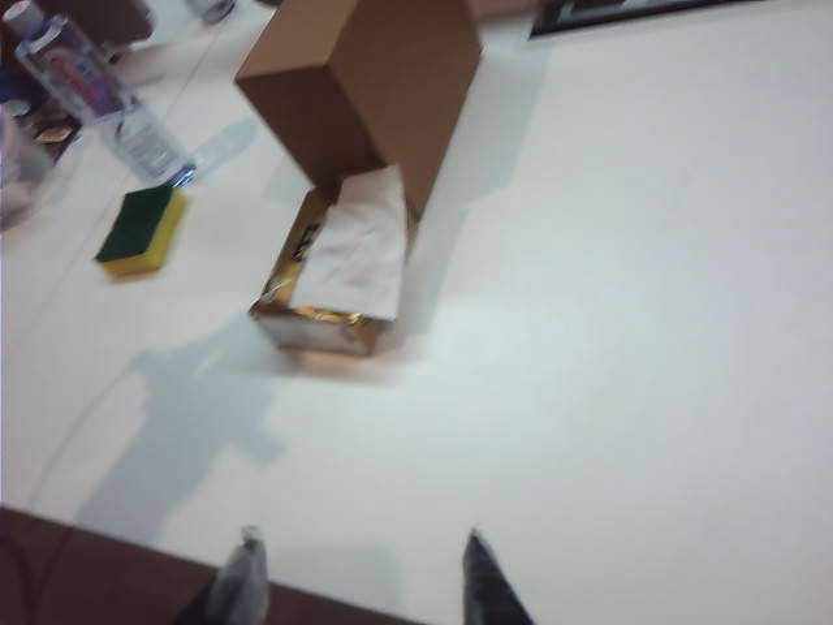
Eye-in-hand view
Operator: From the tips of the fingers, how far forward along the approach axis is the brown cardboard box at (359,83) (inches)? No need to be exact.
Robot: 16 in
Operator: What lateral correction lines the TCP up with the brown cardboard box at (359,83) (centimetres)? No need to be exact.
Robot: 5 cm left
